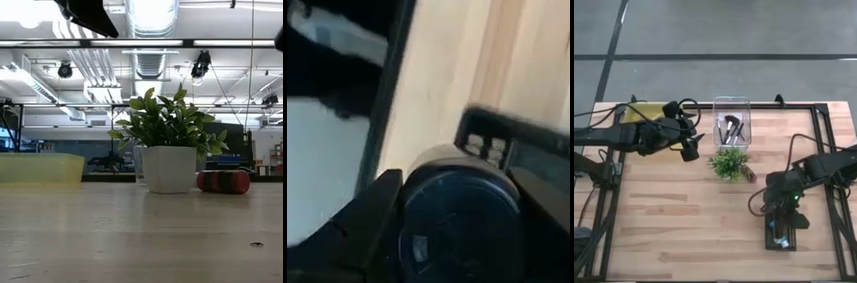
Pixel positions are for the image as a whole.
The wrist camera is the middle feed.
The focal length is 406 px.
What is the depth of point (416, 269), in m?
0.08
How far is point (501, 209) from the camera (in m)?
0.08
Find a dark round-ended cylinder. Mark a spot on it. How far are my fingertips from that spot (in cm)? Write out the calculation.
Where the fingertips would meet: at (463, 190), depth ≈ 10.9 cm
Dark round-ended cylinder: at (456, 239), depth ≈ 8.0 cm
Ahead = object depth − fingertip depth = 8.0 − 10.9 = -2.9 cm
Right of the fingertips ≈ -0.4 cm
Down from the fingertips ≈ 0.5 cm
Total distance = √(ahead² + right² + down²) = √((-2.9)² + (-0.4)² + 0.5²) = 3.0 cm
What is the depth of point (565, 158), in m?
0.22
